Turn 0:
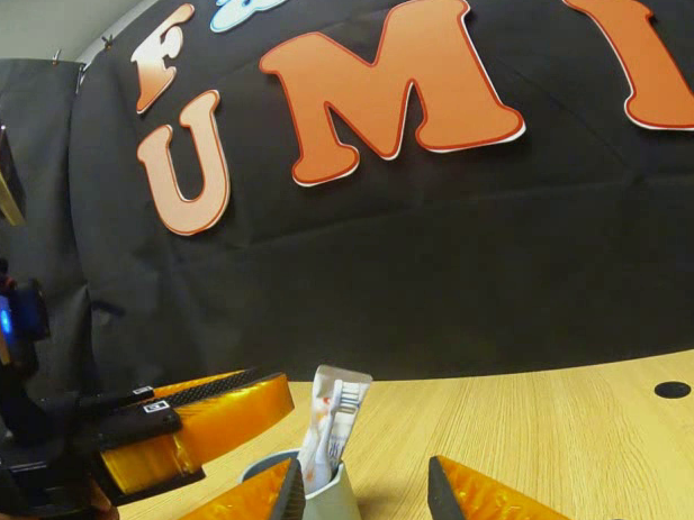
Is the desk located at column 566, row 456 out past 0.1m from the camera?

yep

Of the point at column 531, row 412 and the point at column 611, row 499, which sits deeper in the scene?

The point at column 531, row 412 is deeper.

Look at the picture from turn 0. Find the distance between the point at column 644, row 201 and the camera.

0.356m.

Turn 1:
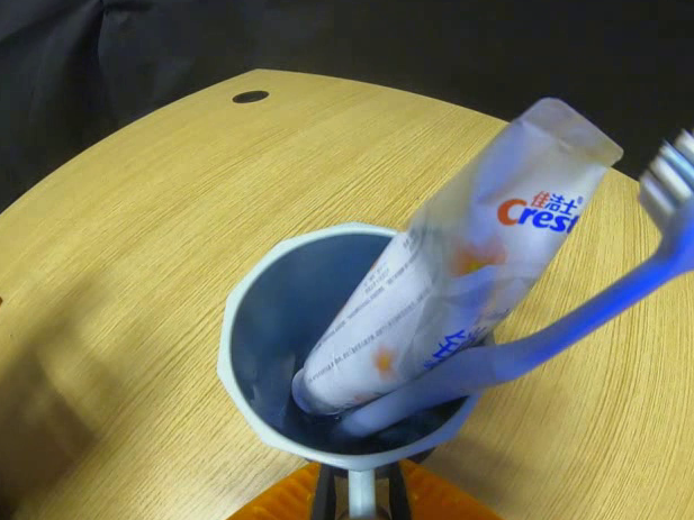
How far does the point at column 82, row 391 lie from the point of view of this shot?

Estimated at 0.189m.

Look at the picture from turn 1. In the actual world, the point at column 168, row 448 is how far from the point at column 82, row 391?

About 0.090m.

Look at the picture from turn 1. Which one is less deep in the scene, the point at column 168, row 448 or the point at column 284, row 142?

The point at column 168, row 448.

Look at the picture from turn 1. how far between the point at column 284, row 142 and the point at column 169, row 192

Estimated: 0.142m.

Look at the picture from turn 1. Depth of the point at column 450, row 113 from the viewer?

Roughly 0.427m from the viewpoint.

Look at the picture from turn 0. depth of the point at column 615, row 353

Its depth is about 0.416m.

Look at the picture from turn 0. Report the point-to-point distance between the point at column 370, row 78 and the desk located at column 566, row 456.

approx 0.582m

